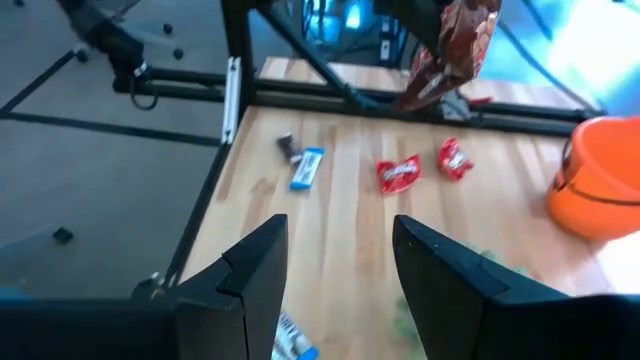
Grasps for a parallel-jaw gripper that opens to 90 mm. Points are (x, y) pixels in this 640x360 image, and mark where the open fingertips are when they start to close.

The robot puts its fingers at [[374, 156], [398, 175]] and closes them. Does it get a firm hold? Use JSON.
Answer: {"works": false, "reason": "finger_hits_object"}

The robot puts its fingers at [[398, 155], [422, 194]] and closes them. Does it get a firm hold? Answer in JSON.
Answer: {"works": true}

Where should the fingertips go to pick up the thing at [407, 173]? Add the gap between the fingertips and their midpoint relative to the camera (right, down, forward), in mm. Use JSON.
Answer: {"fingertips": [[396, 159], [415, 194]], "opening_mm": 79, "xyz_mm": [148, -3, 553]}

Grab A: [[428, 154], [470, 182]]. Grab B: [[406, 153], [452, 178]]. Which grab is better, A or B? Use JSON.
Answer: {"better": "A", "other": "finger_hits_object"}

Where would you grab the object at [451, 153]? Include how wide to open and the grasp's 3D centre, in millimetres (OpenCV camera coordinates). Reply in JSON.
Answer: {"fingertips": [[426, 154], [473, 180]], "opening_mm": 90, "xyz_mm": [230, -19, 570]}

